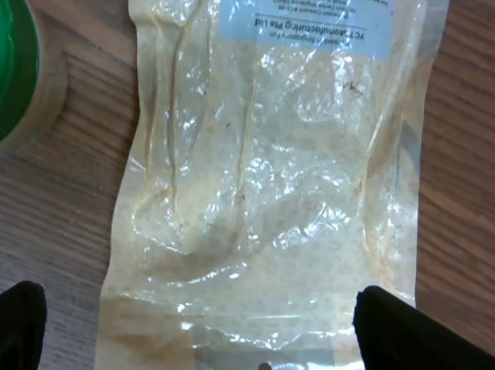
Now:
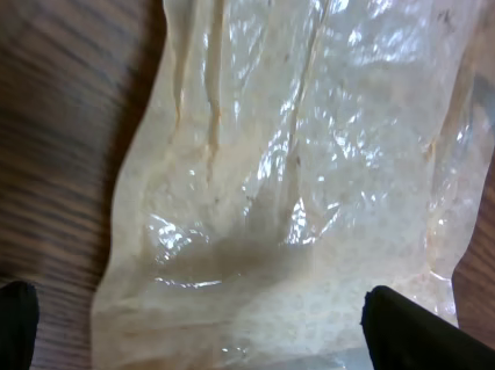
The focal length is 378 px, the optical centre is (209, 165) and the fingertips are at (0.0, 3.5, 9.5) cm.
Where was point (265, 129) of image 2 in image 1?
[217, 175]
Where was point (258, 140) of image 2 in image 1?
[211, 183]
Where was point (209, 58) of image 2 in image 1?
[168, 131]
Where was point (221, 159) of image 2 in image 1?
[180, 198]
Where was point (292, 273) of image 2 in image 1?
[242, 280]
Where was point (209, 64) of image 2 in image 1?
[168, 135]
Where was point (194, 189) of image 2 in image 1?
[166, 218]
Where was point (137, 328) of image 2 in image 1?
[131, 312]
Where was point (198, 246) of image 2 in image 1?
[172, 257]
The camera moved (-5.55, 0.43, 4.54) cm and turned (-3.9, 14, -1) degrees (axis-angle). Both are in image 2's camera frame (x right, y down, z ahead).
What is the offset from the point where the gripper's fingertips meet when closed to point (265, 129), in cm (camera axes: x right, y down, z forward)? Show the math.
Same point in image 1: (217, 175)
Lens distortion: small
With the camera's turn undone = (217, 175) rotated by (3.9, -14, 1) degrees = (123, 148)
Shift in x = 123 - 265 = -142 px
Pixels from centre = 123 - 209 = -86 px
Depth = (focal length · move right - pixels from centre · move ahead) / shift = (378 · (-5.55) - (-86) · 4.54) / (-142) = (-2097.9 - (-390.44)) / (-142) = -1707.46 / (-142) = 12.0 cm
Right of the camera = (x - centre x) · depth / focal length = (265 - 209) · 12.0 / 378 = 1.8 cm
Down from the camera = (y - centre y) · depth / focal length = (129 - 165) · 12.0 / 378 = -1.1 cm
From the fingertips = (right, down, depth) - fingertips = (1.8, -1.1, 12.0) - (0.0, 3.5, 9.5) = (1.8, -4.6, 2.5) cm
Between the fingers? no
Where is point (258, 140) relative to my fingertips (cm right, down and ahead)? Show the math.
Same point in image 1: (211, 183)
Lens distortion: small
With the camera's turn undone = (211, 183) rotated by (3.9, -14, 1) degrees = (117, 156)
Shift in x = 117 - 258 = -141 px
Pixels from centre = 117 - 209 = -92 px
Depth = (focal length · move right - pixels from centre · move ahead) / shift = (378 · (-5.55) - (-92) · 4.54) / (-141) = (-2097.9 - (-417.68)) / (-141) = -1680.22 / (-141) = 11.9 cm
Right of the camera = (x - centre x) · depth / focal length = (258 - 209) · 11.9 / 378 = 1.5 cm
Down from the camera = (y - centre y) · depth / focal length = (140 - 165) · 11.9 / 378 = -0.8 cm
From the fingertips = (right, down, depth) - fingertips = (1.5, -0.8, 11.9) - (0.0, 3.5, 9.5) = (1.5, -4.3, 2.4) cm
Between the fingers? no
